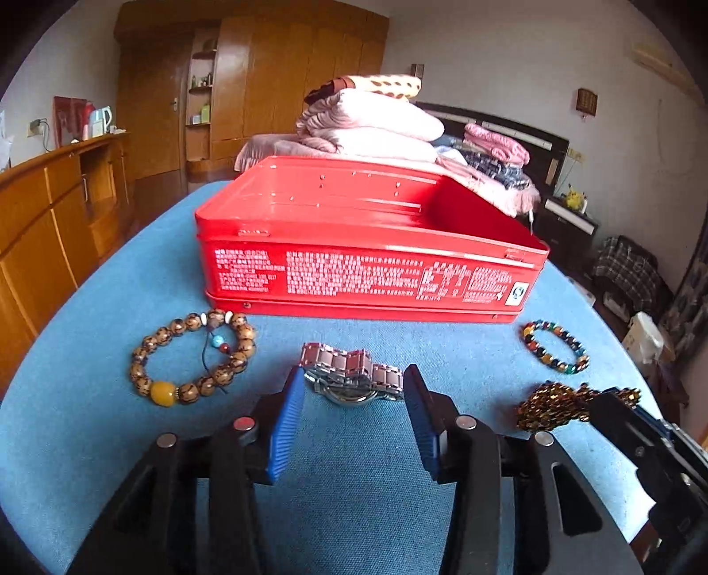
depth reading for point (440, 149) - 148.7cm
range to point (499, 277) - 16.9cm
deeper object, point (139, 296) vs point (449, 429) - point (139, 296)
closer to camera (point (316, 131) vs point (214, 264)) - point (214, 264)
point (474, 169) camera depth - 143.9cm
